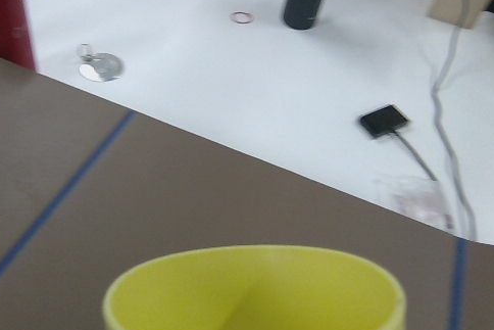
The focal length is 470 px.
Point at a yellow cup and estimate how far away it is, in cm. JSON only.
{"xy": [265, 294], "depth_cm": 14.7}
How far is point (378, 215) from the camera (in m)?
0.526
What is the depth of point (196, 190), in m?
0.511
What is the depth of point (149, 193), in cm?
50.0
